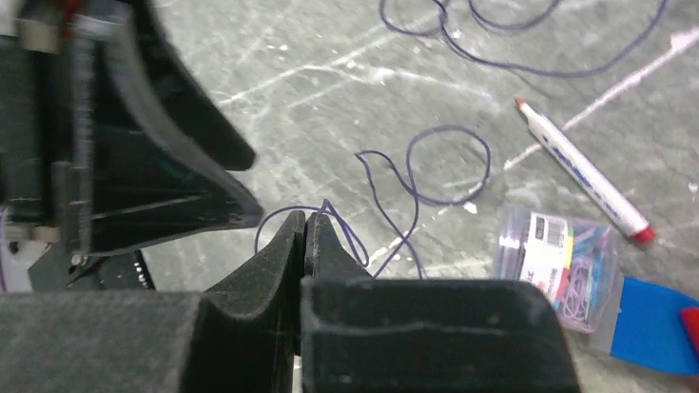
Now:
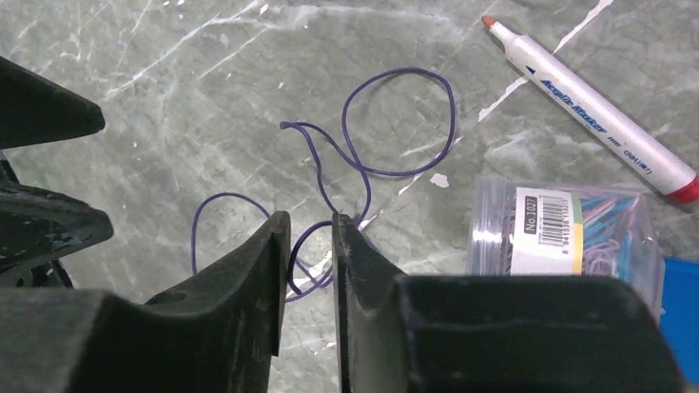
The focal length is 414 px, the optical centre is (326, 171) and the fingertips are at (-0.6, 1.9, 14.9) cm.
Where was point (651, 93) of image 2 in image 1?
[625, 167]
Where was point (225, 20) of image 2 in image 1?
[318, 67]
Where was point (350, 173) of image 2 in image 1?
[401, 194]
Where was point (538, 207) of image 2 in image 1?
[545, 224]
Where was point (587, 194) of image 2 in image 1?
[577, 223]
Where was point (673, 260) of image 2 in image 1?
[630, 278]
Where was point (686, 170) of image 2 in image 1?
[643, 219]
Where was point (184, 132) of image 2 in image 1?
[269, 145]
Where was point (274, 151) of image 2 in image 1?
[343, 170]
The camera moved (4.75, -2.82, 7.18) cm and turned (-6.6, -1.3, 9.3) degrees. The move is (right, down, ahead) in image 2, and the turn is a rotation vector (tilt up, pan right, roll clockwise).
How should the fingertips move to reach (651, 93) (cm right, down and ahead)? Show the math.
Match in image 1: (625, 167)
Lens distortion: small
With the camera's turn undone = (625, 167) rotated by (6.6, 1.3, -9.3) degrees = (635, 68)
Shift in y = 68 - 93 = -25 px
Pixels from centre = 68 - 171 = -103 px
Depth = (focal length × move down - pixels from centre × move ahead) / shift = (414 × (-2.82) - (-103) × 7.18) / (-25) = (-1167.48 - (-739.54)) / (-25) = -427.94 / (-25) = 17.1 cm
Right of the camera ≈ 13.6 cm
Down from the camera ≈ -3.3 cm
From the fingertips = (right, down, depth) - fingertips = (13.6, -3.3, 17.1) - (-0.6, 1.9, 14.9) = (14.2, -5.2, 2.2) cm
Is that point where the fingertips would close? no
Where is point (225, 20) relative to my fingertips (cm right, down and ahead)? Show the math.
Match in image 1: (318, 67)
Lens distortion: small
With the camera's turn undone = (318, 67) rotated by (6.6, 1.3, -9.3) degrees = (306, 17)
Shift in x = 306 - 225 = 81 px
Pixels from centre = 306 - 326 = -20 px
Depth = (focal length × move right - pixels from centre × move ahead) / shift = (414 × 4.75 - (-20) × 7.18) / 81 = (1966.5 - (-143.6)) / 81 = 2110.1 / 81 = 26.1 cm
Right of the camera = (x - centre x) × depth / focal length = (225 - 326) × 26.1 / 414 = -6.4 cm
Down from the camera = (y - centre y) × depth / focal length = (20 - 171) × 26.1 / 414 = -9.5 cm
From the fingertips = (right, down, depth) - fingertips = (-6.4, -9.5, 26.1) - (-0.6, 1.9, 14.9) = (-5.8, -11.4, 11.2) cm
Is that point where the fingertips would close? no
